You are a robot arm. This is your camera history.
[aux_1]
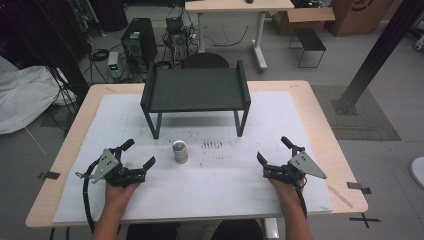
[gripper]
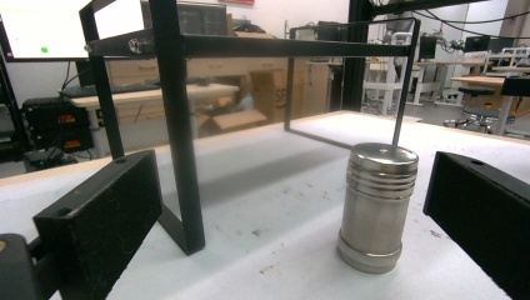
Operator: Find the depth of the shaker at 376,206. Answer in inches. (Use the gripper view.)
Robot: 6.4 inches
